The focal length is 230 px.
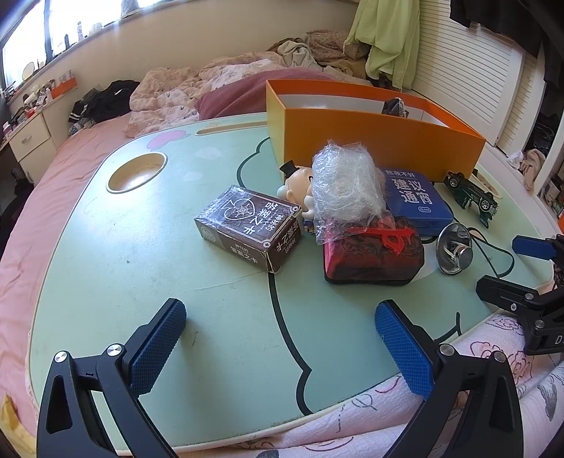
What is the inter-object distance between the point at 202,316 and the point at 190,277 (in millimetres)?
25

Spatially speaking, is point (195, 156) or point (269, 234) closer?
point (269, 234)

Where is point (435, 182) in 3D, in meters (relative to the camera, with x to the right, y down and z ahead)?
(0.153, -0.048, 0.182)

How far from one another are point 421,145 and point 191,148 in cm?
21.7

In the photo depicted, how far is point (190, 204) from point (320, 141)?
0.10 meters

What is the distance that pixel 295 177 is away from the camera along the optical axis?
12.6cm

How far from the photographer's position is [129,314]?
0.313 feet

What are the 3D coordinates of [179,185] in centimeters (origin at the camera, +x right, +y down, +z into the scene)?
(-8.5, -3.7, 16.9)

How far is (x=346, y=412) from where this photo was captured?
0.214 feet

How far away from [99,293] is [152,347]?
3.03 inches

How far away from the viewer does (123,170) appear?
0.641ft

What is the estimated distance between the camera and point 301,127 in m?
0.13

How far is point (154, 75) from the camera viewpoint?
0.67 m

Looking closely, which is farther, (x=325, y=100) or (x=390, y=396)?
(x=325, y=100)

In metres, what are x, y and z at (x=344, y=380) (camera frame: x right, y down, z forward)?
(0.027, 0.066, 0.079)

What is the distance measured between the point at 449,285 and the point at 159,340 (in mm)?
162

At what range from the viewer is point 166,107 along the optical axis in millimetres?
564

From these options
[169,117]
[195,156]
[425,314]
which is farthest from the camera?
[169,117]

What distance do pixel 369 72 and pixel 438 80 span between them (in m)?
0.31

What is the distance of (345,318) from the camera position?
10.0cm

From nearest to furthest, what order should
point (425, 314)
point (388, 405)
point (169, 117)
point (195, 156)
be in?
point (388, 405), point (425, 314), point (195, 156), point (169, 117)

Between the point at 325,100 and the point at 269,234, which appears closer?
the point at 269,234

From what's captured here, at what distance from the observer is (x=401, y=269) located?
98 millimetres
